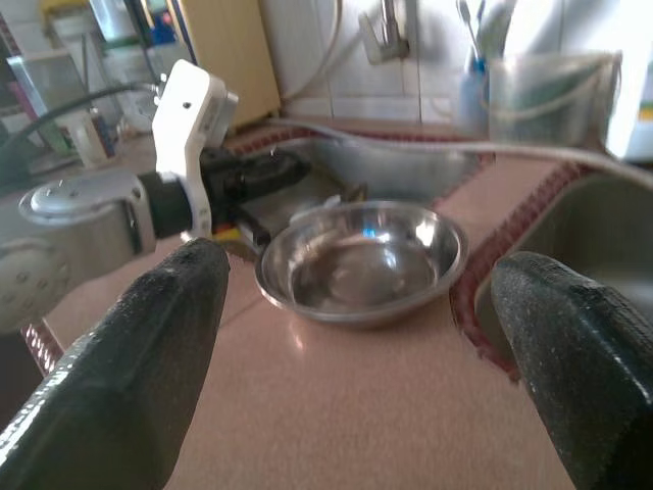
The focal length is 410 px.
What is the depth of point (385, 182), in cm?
64.0
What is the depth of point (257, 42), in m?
0.754
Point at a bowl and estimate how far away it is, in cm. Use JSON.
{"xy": [359, 264], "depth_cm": 31.8}
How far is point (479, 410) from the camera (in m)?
0.195
